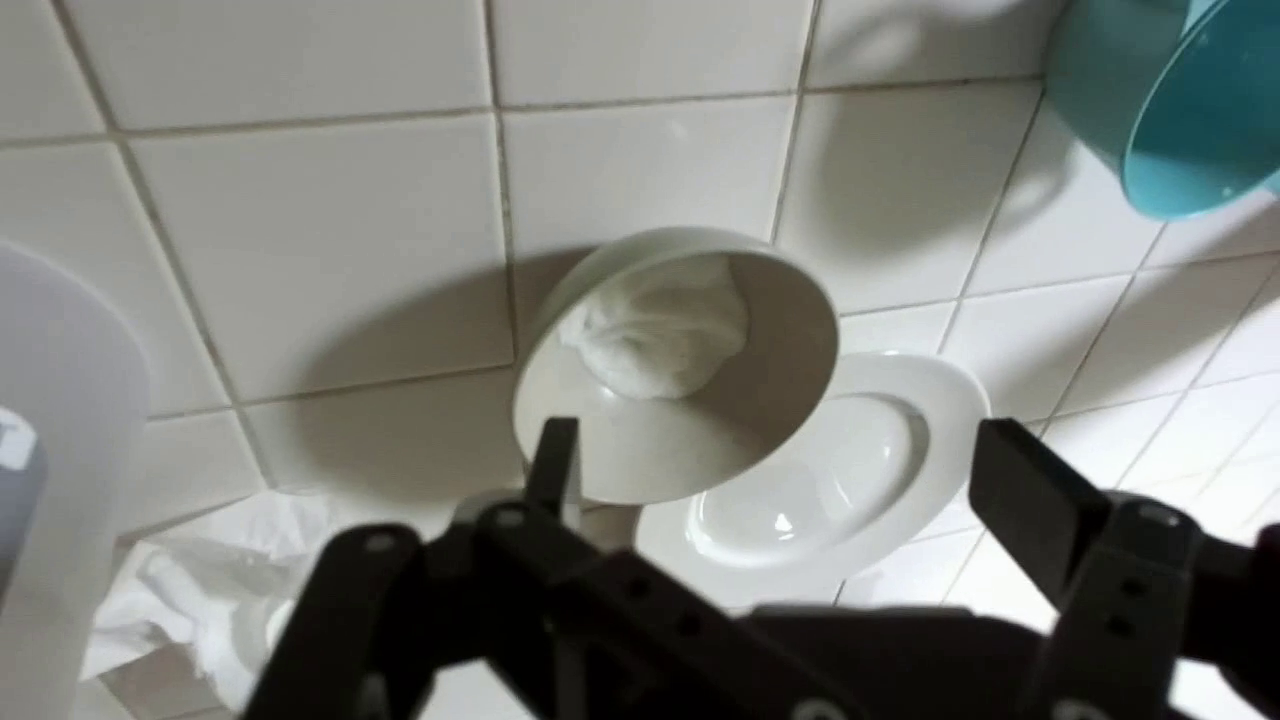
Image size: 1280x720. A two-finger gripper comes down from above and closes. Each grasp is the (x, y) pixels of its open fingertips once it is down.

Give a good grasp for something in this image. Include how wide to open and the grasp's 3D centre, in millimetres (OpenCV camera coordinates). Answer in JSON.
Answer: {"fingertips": [[520, 239], [670, 348]], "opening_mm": 86, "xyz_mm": [-15, -24, 284]}

